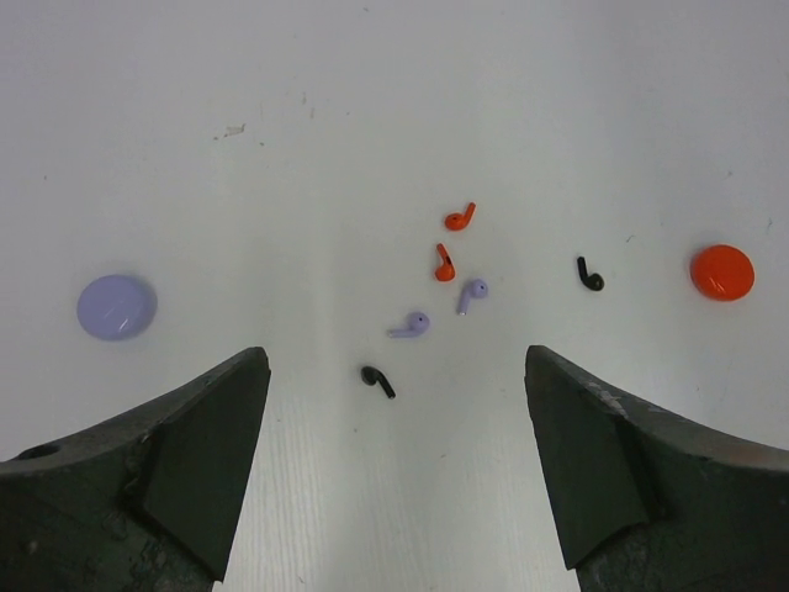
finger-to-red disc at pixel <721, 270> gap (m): 0.368
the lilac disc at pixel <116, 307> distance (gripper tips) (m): 0.283
